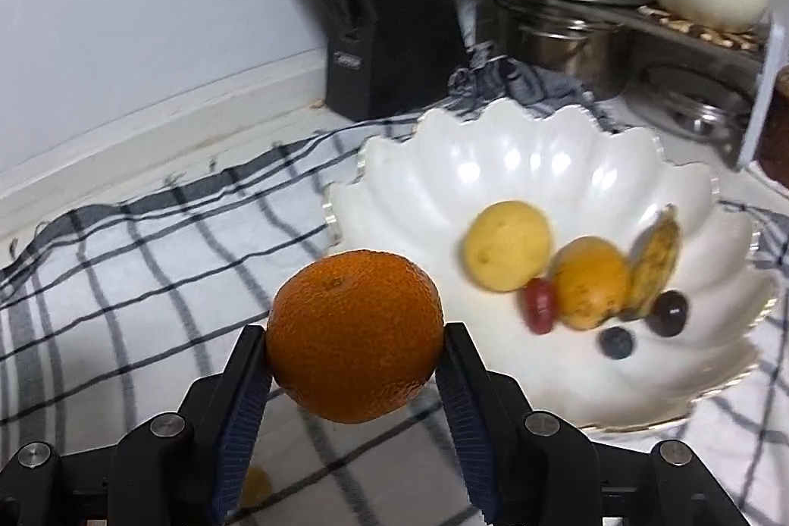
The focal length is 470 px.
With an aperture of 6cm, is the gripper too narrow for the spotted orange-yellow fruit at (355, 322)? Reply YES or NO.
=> NO
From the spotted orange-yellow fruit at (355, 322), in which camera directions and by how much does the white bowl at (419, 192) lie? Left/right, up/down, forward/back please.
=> 5.0cm to the right; 3.9cm up; 24.7cm forward
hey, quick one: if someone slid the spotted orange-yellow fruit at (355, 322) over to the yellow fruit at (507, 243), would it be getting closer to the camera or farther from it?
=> farther
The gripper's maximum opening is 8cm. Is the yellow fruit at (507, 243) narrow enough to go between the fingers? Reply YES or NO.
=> YES
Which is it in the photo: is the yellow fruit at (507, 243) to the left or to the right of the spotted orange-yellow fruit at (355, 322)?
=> right
